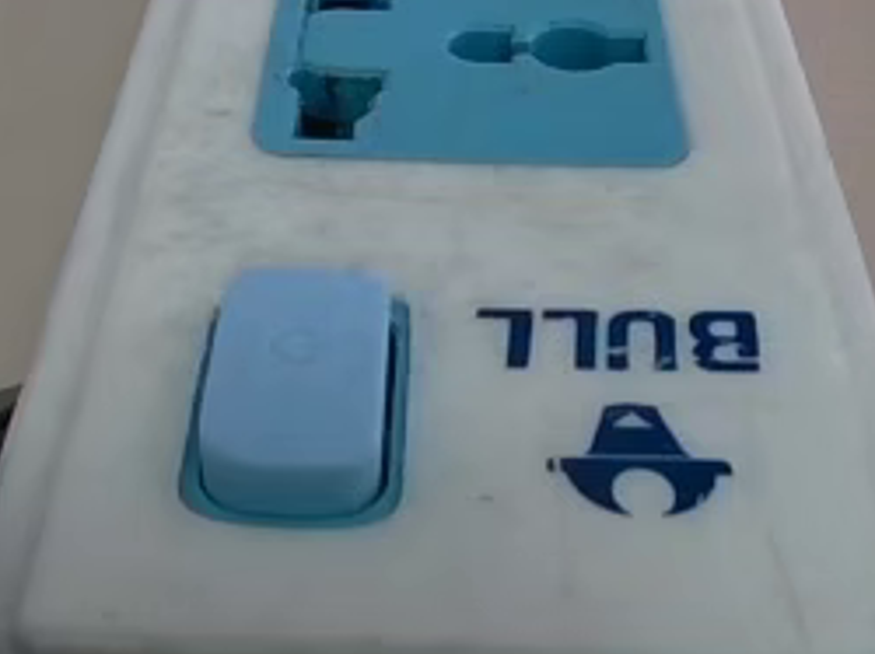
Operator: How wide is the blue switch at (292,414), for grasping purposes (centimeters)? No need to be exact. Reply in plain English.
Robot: The blue switch at (292,414) is roughly 1 cm across.
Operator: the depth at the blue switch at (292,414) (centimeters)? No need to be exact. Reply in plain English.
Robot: The distance between the lens and the blue switch at (292,414) is 8 cm.
